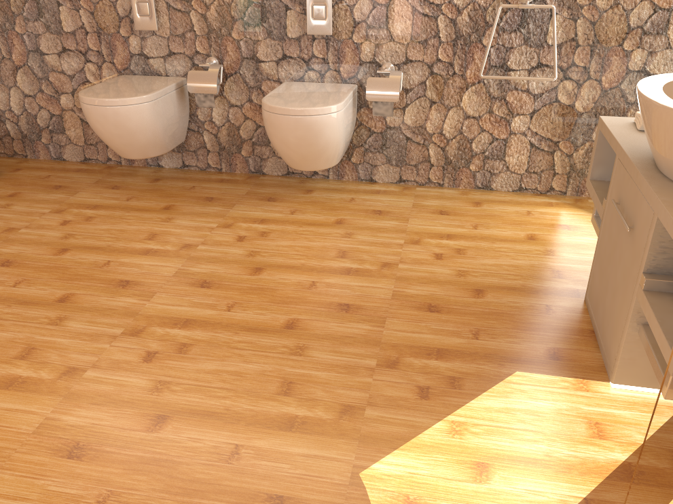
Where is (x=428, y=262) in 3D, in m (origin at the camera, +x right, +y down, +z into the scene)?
(0.36, 0.04, 2.37)

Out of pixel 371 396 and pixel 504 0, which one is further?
pixel 504 0

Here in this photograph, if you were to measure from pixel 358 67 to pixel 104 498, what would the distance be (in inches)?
85.6

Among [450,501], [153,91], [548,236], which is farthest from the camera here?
[153,91]

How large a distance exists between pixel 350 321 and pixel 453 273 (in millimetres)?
521

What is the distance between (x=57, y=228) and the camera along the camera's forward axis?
266 centimetres

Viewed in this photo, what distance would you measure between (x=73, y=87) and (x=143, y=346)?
1.95m

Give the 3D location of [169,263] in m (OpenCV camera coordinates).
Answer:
(-0.66, 0.05, 2.37)

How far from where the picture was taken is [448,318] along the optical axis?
2023 millimetres

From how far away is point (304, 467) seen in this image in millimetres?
1454

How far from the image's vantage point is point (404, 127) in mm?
2960

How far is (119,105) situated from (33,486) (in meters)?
1.76

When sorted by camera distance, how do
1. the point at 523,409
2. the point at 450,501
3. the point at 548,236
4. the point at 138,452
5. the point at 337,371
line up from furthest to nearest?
the point at 548,236
the point at 337,371
the point at 523,409
the point at 138,452
the point at 450,501

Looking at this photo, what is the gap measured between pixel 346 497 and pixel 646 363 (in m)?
0.91

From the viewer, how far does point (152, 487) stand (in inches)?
55.2

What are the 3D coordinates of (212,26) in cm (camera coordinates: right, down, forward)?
(-60, -110, 292)

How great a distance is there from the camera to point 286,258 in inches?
94.6

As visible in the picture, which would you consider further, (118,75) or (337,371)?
(118,75)

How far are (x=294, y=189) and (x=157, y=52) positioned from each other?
0.97 meters

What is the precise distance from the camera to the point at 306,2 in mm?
2771

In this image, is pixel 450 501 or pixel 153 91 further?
pixel 153 91

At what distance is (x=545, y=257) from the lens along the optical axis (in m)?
2.41

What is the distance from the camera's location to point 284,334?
195 cm
